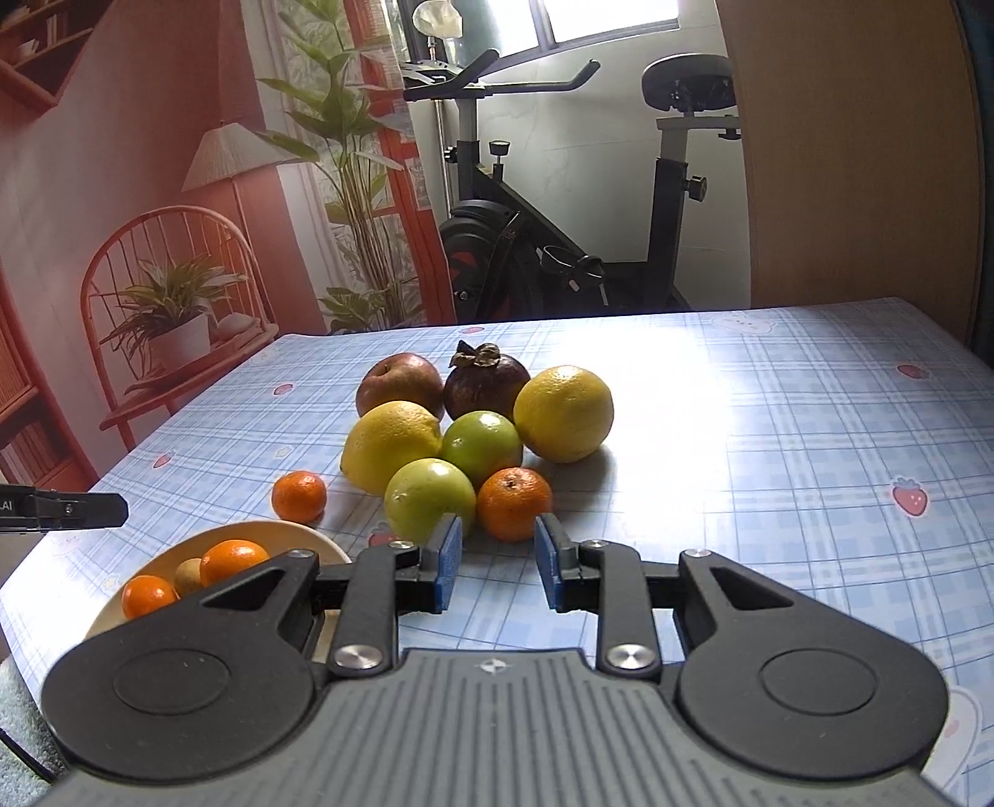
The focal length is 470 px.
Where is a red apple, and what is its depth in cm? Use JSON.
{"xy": [405, 377], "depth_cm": 30.4}
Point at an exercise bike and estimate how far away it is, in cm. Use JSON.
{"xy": [512, 264], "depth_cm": 118.3}
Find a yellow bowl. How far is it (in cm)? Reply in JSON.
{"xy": [278, 536], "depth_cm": 23.2}
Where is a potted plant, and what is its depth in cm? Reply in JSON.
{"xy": [167, 309], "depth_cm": 75.6}
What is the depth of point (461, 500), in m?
0.223
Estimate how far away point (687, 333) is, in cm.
39.7
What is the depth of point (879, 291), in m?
0.395
